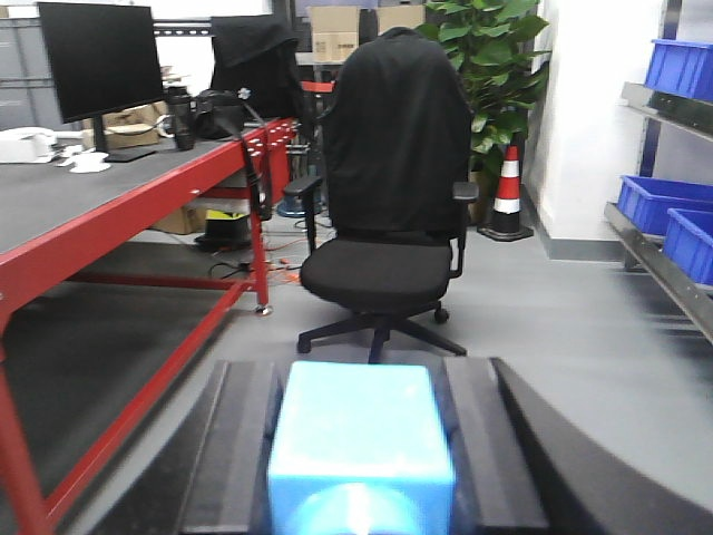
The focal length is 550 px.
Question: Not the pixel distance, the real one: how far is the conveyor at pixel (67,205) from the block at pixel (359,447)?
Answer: 142 cm

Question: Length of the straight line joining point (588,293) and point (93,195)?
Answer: 198 cm

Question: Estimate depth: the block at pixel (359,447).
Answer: 8 cm

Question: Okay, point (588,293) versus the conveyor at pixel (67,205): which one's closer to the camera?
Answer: the conveyor at pixel (67,205)

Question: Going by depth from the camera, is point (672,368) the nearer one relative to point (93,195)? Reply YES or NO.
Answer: NO

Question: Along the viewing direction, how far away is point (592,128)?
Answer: 255 cm

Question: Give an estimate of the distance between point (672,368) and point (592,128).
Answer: 116 cm

